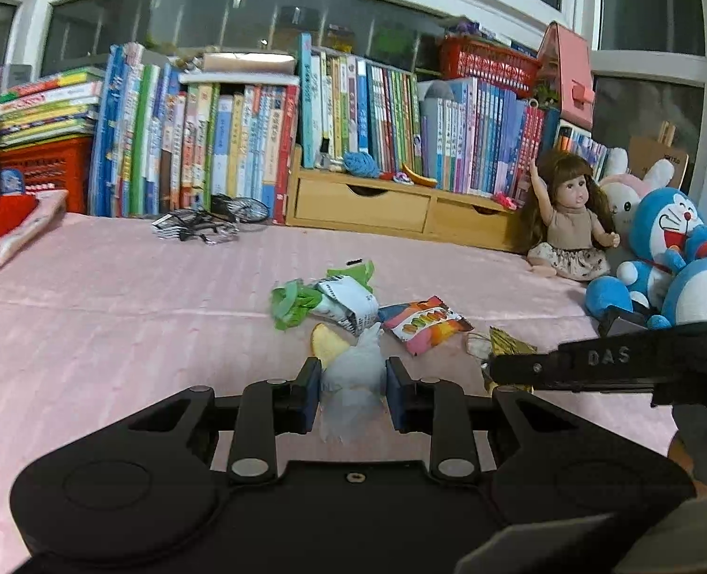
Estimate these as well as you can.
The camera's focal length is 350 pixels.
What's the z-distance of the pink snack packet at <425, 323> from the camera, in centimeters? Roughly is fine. Roughly 31 centimeters.
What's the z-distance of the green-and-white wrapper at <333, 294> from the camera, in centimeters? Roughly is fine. Roughly 29 centimeters.
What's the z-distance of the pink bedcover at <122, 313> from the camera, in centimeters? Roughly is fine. Roughly 26 centimeters.
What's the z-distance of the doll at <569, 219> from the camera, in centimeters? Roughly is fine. Roughly 56 centimeters.
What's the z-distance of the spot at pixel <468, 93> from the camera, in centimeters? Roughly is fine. Roughly 56 centimeters.
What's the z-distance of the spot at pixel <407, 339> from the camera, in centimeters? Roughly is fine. Roughly 30 centimeters.
